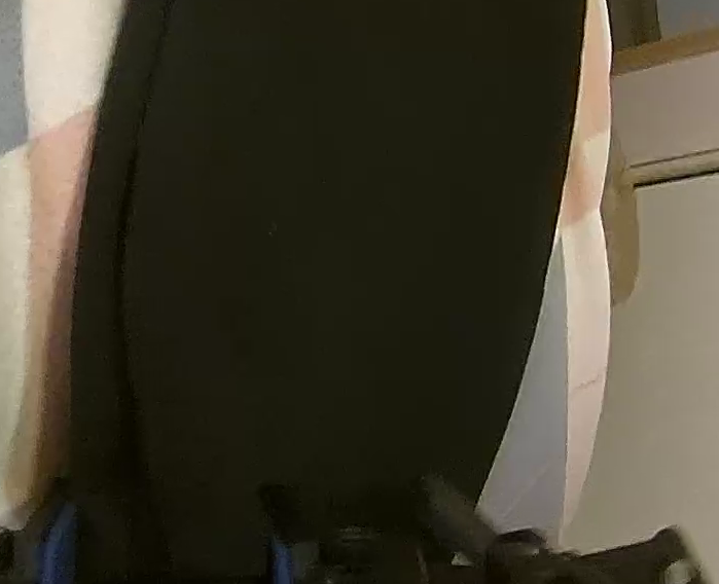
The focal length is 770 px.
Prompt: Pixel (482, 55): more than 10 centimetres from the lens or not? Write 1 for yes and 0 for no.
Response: 1

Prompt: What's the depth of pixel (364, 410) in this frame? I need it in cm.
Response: 19 centimetres

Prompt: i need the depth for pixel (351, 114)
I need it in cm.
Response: 19 centimetres

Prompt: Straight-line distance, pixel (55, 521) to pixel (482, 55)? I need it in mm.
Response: 197 millimetres

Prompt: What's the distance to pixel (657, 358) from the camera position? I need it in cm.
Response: 122 centimetres

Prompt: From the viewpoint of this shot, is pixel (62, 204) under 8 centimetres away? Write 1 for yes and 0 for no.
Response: 0

